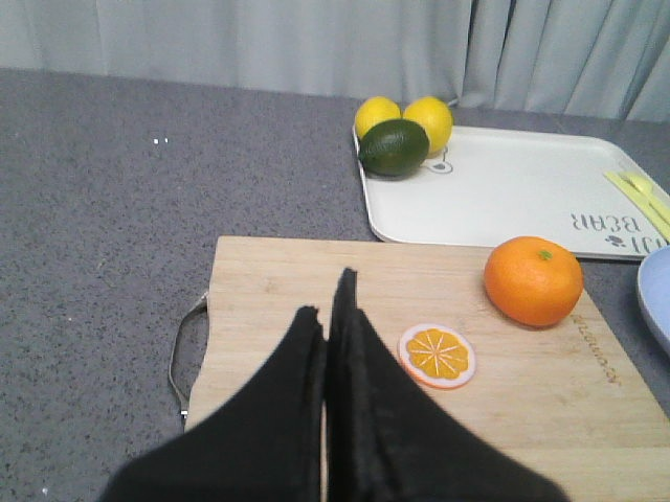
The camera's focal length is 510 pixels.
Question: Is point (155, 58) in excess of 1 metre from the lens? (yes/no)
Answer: no

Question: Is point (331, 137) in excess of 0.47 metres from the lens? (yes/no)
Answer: yes

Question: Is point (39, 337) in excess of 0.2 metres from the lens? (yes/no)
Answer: yes

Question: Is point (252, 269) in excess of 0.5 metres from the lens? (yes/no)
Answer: no

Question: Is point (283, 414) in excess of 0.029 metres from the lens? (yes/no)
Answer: yes

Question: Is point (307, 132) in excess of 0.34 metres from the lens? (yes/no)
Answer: yes

